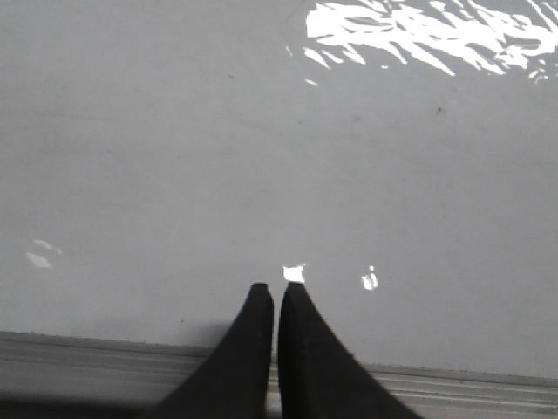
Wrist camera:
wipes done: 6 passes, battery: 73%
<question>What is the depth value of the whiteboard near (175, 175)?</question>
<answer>The depth is 16 cm.</answer>
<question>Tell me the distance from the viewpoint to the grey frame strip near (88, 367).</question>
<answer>Maybe 15 cm.</answer>
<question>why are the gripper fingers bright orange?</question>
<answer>They aren't orange, they're dark, close to black.</answer>
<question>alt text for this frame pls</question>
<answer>Dark gripper fingers in front of a pale, glossy surface with bright reflections.</answer>
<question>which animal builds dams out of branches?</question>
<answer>Beavers build dams out of branches and mud.</answer>
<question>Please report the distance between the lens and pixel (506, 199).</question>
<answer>Somewhere near 16 cm.</answer>
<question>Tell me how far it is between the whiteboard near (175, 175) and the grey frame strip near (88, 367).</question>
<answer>My estimate is 7 cm.</answer>
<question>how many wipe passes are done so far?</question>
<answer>6 passes</answer>
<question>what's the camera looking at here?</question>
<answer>It shows a smooth light grey panel with shiny glare near the top, a metallic-looking strip along the bottom, and two dark gripper fingers at the lower edge.</answer>
